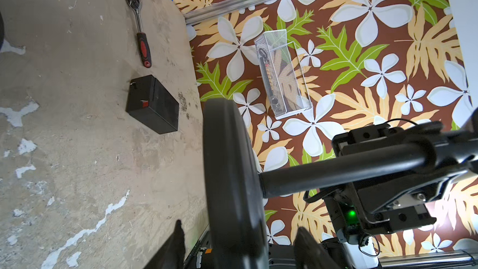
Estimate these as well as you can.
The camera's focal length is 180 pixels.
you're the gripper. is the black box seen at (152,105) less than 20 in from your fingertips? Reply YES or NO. YES
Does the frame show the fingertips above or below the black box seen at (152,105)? below
